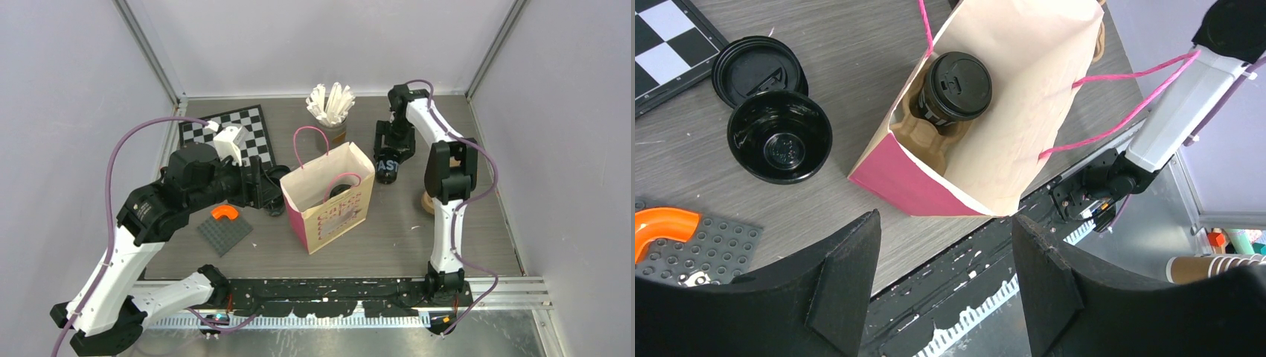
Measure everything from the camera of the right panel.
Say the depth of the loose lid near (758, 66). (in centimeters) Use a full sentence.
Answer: From where the picture was taken, the loose lid near (758, 66) is about 37.0 cm away.
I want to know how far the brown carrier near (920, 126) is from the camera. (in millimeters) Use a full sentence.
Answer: In camera coordinates, the brown carrier near (920, 126) has a depth of 452 mm.
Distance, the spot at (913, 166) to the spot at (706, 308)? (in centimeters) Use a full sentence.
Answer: The spot at (913, 166) and the spot at (706, 308) are 17.7 cm apart.
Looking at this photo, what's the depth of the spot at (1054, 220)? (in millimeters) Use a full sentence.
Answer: In camera coordinates, the spot at (1054, 220) has a depth of 593 mm.
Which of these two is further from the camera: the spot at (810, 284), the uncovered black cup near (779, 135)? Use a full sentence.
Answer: From the camera's viewpoint, the farther of the spot at (810, 284) and the uncovered black cup near (779, 135) is the uncovered black cup near (779, 135).
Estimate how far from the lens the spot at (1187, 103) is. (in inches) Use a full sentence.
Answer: The spot at (1187, 103) lies at roughly 15.9 in from the camera.
